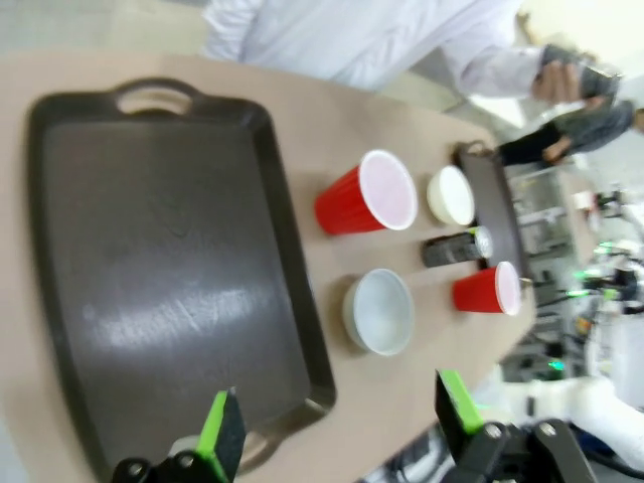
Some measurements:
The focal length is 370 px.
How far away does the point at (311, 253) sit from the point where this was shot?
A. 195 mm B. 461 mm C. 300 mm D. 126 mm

B. 461 mm

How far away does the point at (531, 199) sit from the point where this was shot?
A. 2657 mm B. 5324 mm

A. 2657 mm

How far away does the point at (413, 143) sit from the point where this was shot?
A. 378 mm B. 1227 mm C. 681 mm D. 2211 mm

C. 681 mm

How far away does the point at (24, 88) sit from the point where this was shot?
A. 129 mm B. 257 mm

B. 257 mm

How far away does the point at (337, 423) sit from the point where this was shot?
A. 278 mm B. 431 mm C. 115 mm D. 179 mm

B. 431 mm

